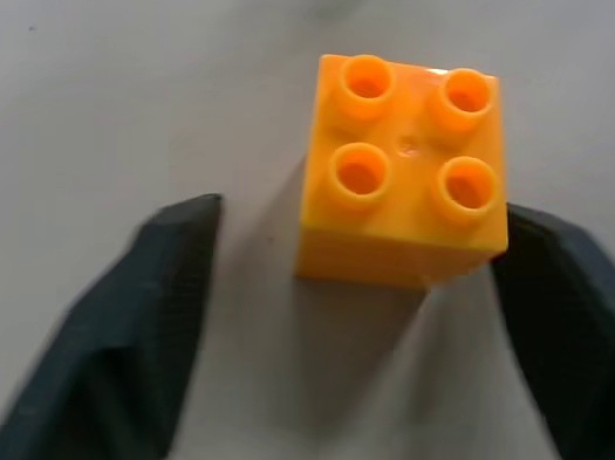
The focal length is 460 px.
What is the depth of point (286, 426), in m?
0.089
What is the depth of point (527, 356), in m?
0.080
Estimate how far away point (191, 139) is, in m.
0.114
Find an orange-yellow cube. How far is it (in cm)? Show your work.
Pixel: (403, 207)
Opposite edges: (308, 163), (503, 182)
Size in the image = sqrt((503 - 308)^2 + (182 - 163)^2) = 196 px
True size: about 3.1 cm
Depth = focal length * true size / size in the image = 460 * 3.1 / 196 = 7.3 cm
